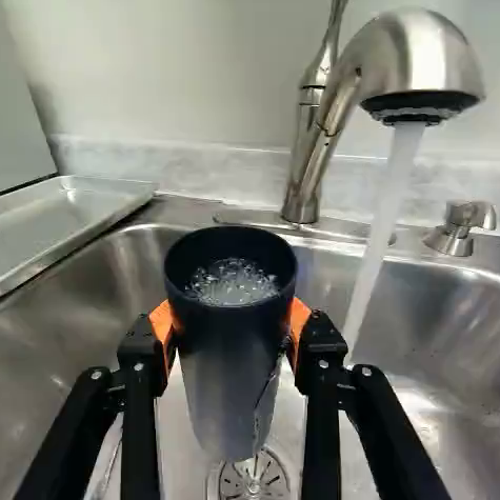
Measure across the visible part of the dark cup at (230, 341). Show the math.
True size ≈ 14.7 cm
Opposite edges: (230, 226), (230, 460)
Size in the image = 460 − 226 = 234 px
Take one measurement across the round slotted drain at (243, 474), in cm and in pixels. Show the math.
True size ≈ 8.1 cm
Opposite edges: (219, 474), (285, 474)
Size in the image = 285 − 219 = 66 px
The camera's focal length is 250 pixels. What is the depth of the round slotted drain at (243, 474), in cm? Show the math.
Depth = focal length × true size / size in the image = 250 × 8.1 / 66 = 30.7 cm
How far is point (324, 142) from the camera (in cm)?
25.5
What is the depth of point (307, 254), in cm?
34.2
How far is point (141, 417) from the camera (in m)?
0.100
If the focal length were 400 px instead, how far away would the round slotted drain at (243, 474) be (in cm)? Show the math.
Depth = focal length × true size / size in the image = 400 × 8.1 / 66 = 49.1 cm
